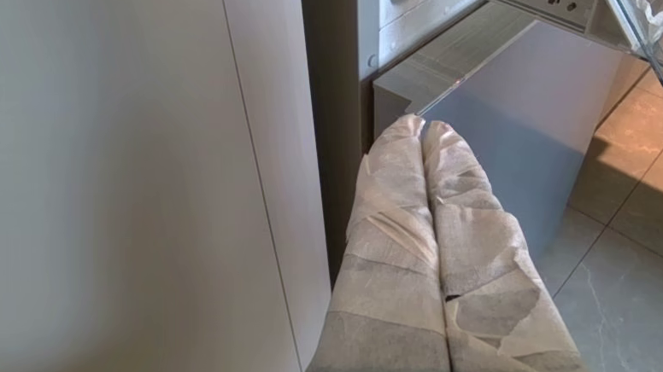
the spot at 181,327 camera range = 49.4 cm
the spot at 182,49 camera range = 34.5 cm
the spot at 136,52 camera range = 32.4 cm
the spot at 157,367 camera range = 49.8 cm
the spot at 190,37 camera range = 34.5 cm
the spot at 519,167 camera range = 72.8 cm
